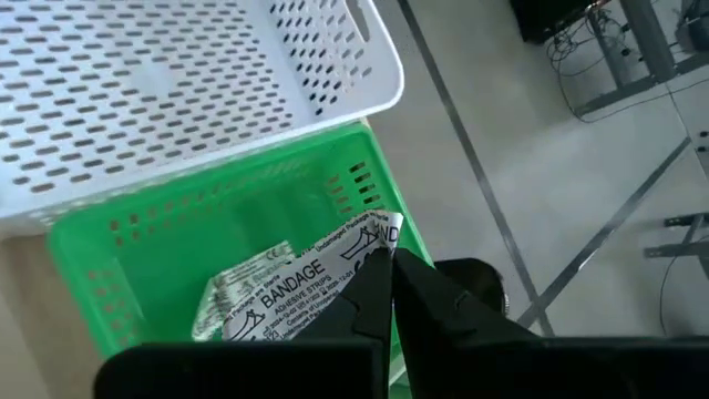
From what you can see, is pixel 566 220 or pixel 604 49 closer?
pixel 566 220

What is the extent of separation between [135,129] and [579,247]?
2.402m

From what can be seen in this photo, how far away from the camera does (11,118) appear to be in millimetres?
162

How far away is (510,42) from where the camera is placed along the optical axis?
2198 millimetres

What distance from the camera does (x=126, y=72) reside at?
0.633 ft

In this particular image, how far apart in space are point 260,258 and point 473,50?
2060mm

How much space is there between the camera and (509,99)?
204.4 cm

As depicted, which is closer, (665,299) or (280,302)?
(280,302)

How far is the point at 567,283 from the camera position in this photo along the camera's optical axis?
1946 mm

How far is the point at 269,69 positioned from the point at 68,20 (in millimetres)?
107

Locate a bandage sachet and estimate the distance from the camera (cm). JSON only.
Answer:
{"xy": [298, 285], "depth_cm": 10.8}

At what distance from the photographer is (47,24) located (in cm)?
17.8

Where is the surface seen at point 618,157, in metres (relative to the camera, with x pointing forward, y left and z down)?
(2.716, -1.968, -0.316)

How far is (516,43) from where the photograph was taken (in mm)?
2238

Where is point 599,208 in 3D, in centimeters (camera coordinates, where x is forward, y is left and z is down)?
(236.1, -158.4, 6.4)

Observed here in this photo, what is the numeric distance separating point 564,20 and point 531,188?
3.524 ft

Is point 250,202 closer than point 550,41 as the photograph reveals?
Yes

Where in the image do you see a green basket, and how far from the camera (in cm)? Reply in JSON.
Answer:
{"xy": [212, 255], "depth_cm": 19.8}

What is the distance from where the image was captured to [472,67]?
1914mm
